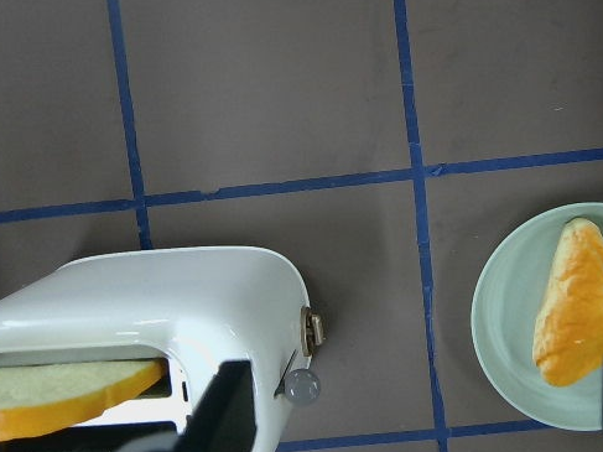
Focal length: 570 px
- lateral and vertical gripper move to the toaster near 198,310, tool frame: left by 13 cm, down by 5 cm
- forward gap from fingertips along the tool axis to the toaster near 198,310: 20 cm
